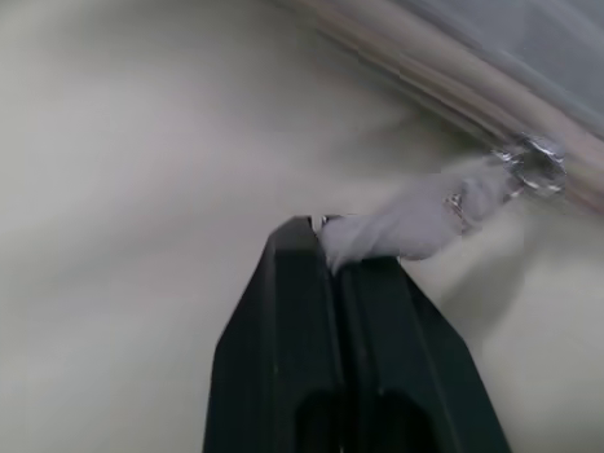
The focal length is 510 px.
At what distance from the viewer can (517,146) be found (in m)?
0.10

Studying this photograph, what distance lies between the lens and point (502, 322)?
4.00 inches

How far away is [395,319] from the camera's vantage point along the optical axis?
2.60 inches

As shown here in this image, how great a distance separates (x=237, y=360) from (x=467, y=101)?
6.5 centimetres

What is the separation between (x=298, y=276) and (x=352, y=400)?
17mm

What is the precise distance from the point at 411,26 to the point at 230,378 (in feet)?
0.23

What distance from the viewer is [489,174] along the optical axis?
9.3 cm

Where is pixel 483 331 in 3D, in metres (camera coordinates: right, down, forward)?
(0.034, 0.020, 0.101)

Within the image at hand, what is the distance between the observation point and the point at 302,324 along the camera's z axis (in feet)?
0.21

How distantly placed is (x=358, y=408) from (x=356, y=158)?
50 mm

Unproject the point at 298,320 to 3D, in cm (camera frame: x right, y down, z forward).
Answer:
(-0.1, 1.2, 6.4)

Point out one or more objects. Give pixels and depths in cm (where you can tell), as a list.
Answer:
- metal zipper slider (534, 158): 9.9 cm
- white pull cord (442, 207)

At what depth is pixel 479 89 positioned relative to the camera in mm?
96

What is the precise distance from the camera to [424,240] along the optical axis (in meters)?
0.08

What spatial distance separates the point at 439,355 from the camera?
0.212ft
